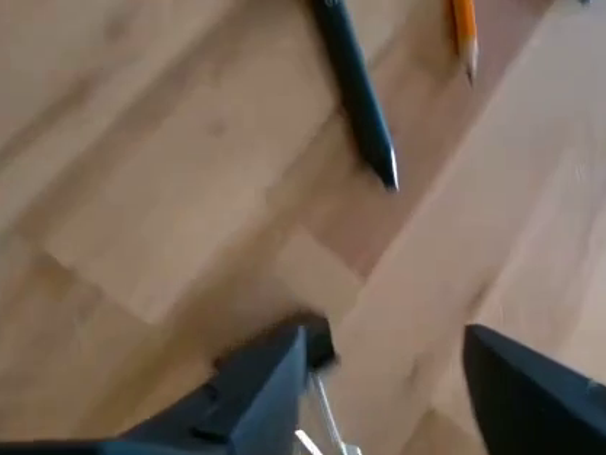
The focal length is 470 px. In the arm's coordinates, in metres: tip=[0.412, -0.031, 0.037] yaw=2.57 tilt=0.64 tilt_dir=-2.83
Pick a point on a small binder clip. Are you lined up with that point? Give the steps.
Small binder clip: at (317, 349)
Going straight down, the gripper lands at: (319, 335)
Offset right in the picture: about -0.001 m
Offset up in the picture: about -0.004 m
Picture right, in the arm's axes = (cos(yaw), sin(yaw)) = (cos(2.57), sin(2.57)) = (-0.841, 0.541)
Picture up, in the arm's axes = (-sin(yaw), cos(yaw)) = (-0.541, -0.841)
Move = offset right * picture right + offset up * picture up = -0.001 * (-0.841, 0.541) + (-0.004) * (-0.541, -0.841) = (0.003, 0.003) m
Target = tip + move = (0.412, -0.031) + (0.003, 0.003) = (0.415, -0.028) m
Distance to move = sqrt(0.003^2 + 0.003^2) = 0.004 m
Lined up (within 0.02 m)? 0.004 < 0.02, so yes
